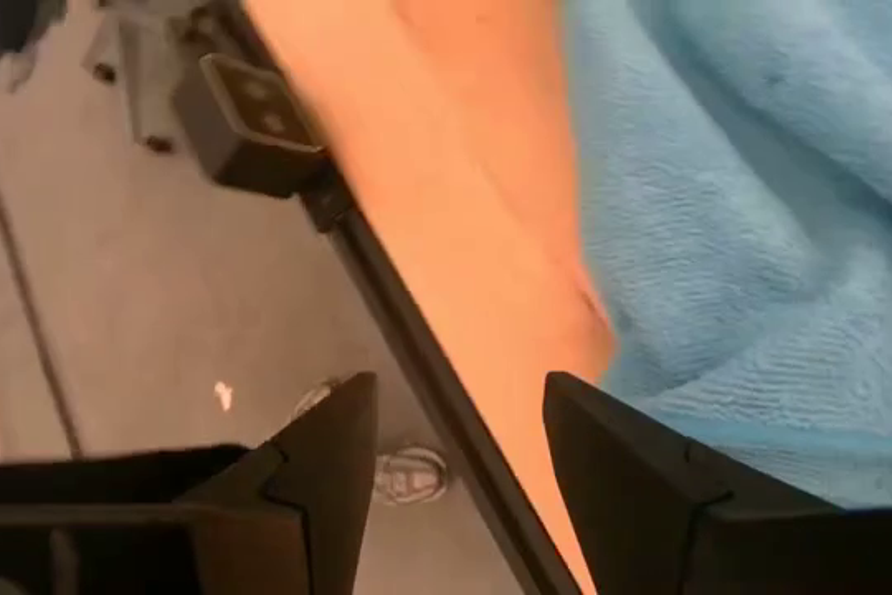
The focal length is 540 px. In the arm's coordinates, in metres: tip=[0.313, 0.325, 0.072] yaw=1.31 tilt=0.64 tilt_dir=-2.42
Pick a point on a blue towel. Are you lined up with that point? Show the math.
Blue towel: at (762, 106)
Going straight down, the gripper lands at: (581, 351)
Error right in the image ~ 0.050 m
Error up in the image ~ 0.075 m
Image right, in the arm's axes = (cos(yaw), sin(yaw)) = (cos(1.31), sin(1.31)) = (0.258, 0.966)
Image up, in the arm's axes = (-sin(yaw), cos(yaw)) = (-0.966, 0.258)
Move = error right * image right + error up * image up = 0.050 * (0.258, 0.966) + 0.075 * (-0.966, 0.258) = (-0.060, 0.068) m
Goal = tip + move = (0.313, 0.325) + (-0.060, 0.068) = (0.253, 0.393) m
Distance to move = sqrt((-0.060)**2 + 0.068**2) = 0.091 m
Lined up (within 0.02 m)? 0.091 >= 0.02, so no
